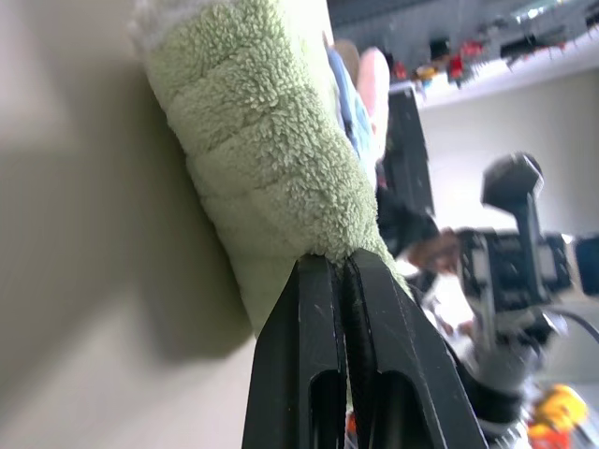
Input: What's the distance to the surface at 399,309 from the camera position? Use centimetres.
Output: 6.9 cm
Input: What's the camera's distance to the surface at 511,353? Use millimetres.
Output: 304 mm
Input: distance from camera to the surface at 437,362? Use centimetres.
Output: 6.2 cm
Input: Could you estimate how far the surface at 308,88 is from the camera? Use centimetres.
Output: 8.9 cm
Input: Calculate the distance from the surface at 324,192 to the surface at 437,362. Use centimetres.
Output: 4.3 cm
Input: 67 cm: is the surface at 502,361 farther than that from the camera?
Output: nope
